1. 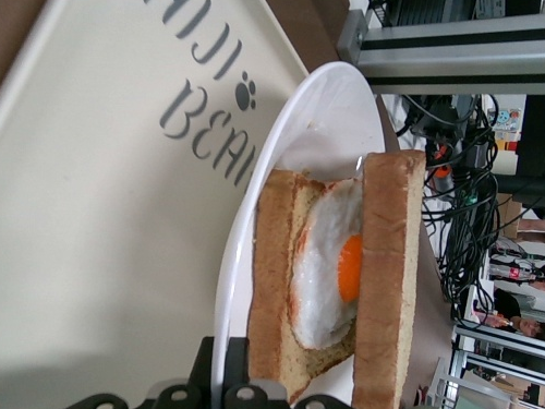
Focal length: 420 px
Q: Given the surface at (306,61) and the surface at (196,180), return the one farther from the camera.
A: the surface at (306,61)
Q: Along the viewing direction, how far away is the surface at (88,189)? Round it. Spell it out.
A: fifteen centimetres
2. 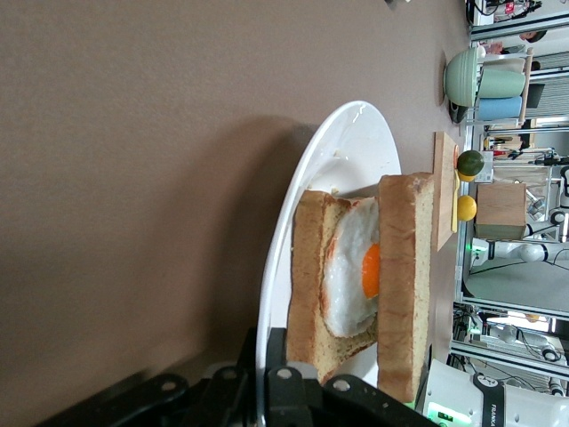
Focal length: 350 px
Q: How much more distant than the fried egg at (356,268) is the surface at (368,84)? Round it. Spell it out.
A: ten centimetres
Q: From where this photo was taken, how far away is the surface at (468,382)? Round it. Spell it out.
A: seventy centimetres
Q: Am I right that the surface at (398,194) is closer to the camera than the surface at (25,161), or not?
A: nope
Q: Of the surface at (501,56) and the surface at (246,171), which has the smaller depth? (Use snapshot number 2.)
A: the surface at (246,171)
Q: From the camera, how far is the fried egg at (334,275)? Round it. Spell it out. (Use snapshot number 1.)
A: twenty-one centimetres
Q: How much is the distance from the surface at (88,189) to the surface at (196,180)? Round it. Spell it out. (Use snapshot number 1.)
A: six centimetres
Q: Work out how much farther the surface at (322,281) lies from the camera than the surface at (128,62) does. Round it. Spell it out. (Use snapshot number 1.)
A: five centimetres
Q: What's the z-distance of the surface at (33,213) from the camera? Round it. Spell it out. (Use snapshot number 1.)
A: thirteen centimetres
